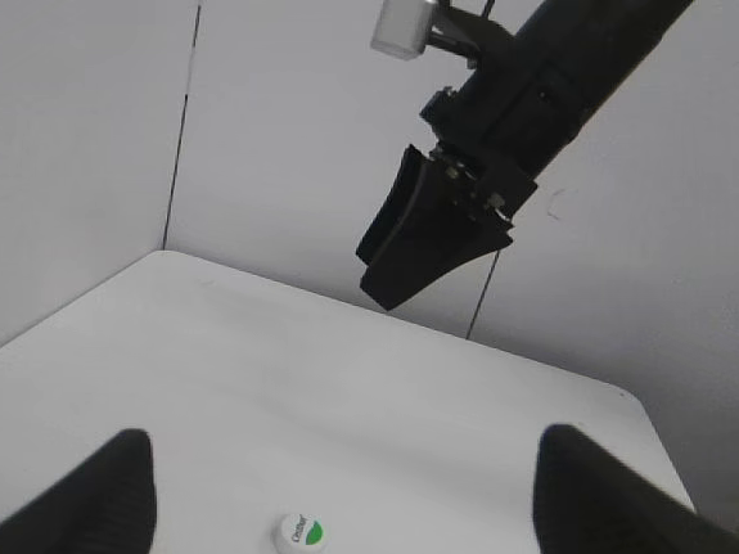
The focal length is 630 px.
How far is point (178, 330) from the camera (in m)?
0.596
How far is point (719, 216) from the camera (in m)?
0.687
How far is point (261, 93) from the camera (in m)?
0.721
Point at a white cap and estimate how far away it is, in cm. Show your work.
Position in the image: (298, 534)
Edges: (274, 539), (325, 539)
Apparent size = 325 - 274 = 51 px
Physical size ≈ 3.1 cm
Distance = focal length * physical size / apparent size = 630 * 3.1 / 51 = 38.3 cm
